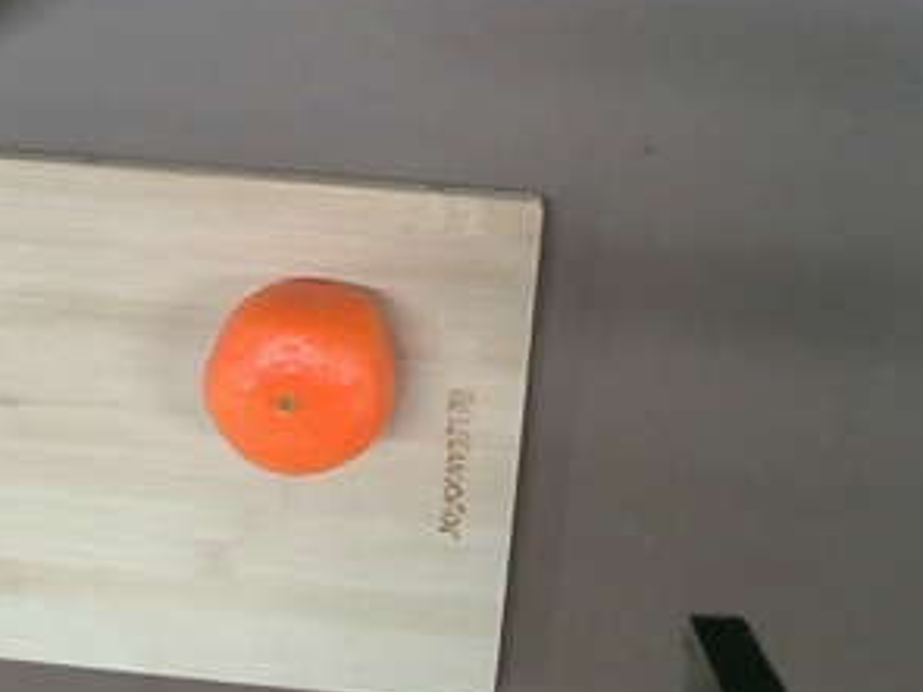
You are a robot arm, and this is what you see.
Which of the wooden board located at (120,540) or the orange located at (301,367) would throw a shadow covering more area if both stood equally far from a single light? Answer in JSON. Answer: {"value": "the wooden board"}
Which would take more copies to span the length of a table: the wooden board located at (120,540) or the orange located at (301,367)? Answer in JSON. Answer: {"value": "the orange"}
